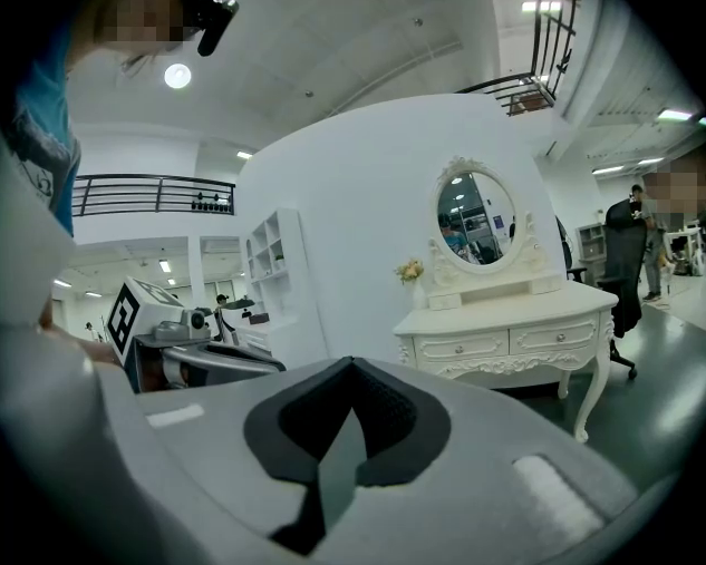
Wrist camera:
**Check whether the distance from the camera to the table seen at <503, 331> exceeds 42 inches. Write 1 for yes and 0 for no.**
0

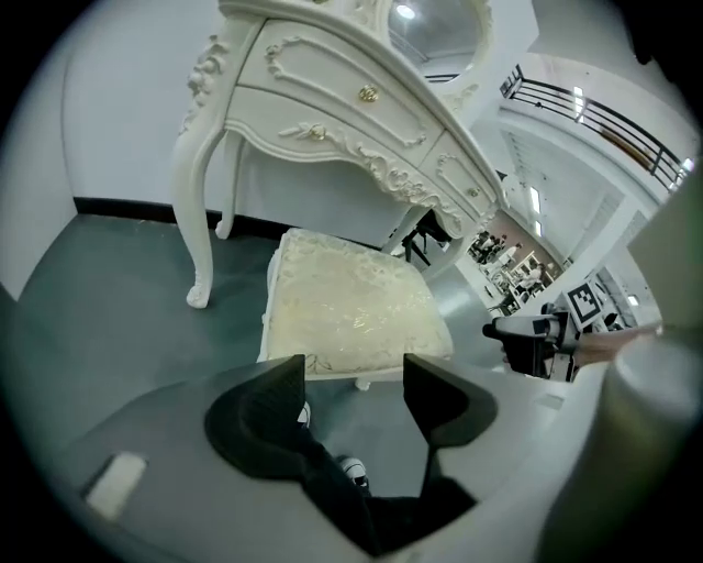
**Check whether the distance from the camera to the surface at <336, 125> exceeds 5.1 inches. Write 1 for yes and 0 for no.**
1

